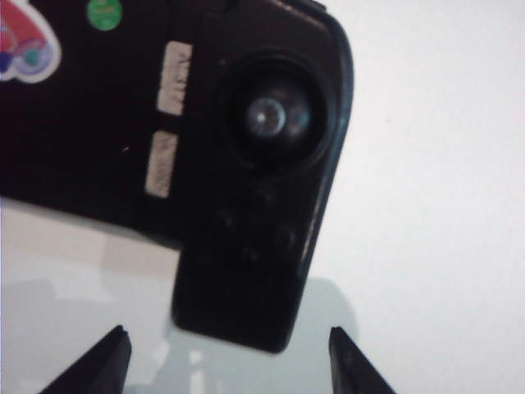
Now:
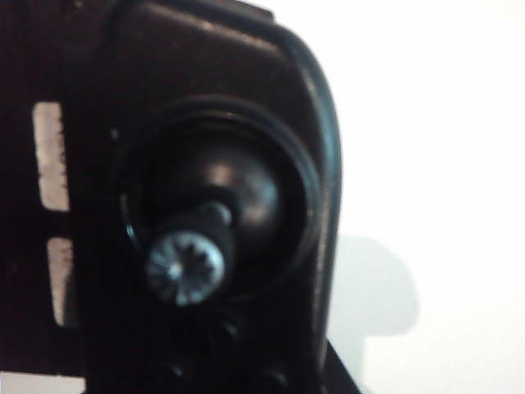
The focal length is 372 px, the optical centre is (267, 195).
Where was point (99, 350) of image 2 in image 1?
[176, 206]
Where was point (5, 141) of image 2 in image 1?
[137, 63]
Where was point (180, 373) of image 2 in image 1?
[229, 223]
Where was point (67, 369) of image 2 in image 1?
[141, 229]
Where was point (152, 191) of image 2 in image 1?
[233, 102]
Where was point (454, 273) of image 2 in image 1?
[416, 220]
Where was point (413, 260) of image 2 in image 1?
[388, 206]
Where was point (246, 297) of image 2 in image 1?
[278, 180]
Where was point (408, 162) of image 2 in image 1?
[393, 130]
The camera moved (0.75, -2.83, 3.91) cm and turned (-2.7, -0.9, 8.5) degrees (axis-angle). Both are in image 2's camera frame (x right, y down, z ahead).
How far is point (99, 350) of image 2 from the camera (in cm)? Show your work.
Same point in image 1: (176, 206)
Lens distortion: small
Corrected for the turn = (176, 206) rotated by (2.7, 0.9, -8.5) degrees = (184, 201)
Disparity in y = 201 − 350 = -149 px
Pixels from centre = 201 − 195 = 6 px
Depth = (focal length × move down − pixels from centre × move ahead) ÷ disparity = (372 × (-2.83) − 6 × 3.91) ÷ (-149) = (-1052.76 − 23.46) ÷ (-149) = -1076.22 ÷ (-149) = 7.2 cm
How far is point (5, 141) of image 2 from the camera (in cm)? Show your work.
Same point in image 1: (137, 63)
Lens distortion: small
Corrected for the turn = (137, 63) rotated by (2.7, 0.9, -8.5) degrees = (122, 64)
Disparity in x = 122 − 5 = 117 px
Pixels from centre = 122 − 267 = -145 px
Depth = (focal length × move right − pixels from centre × move ahead) ÷ disparity = (372 × 0.75 − (-145) × 3.91) ÷ 117 = (279 − (-566.95)) ÷ 117 = 845.95 ÷ 117 = 7.2 cm
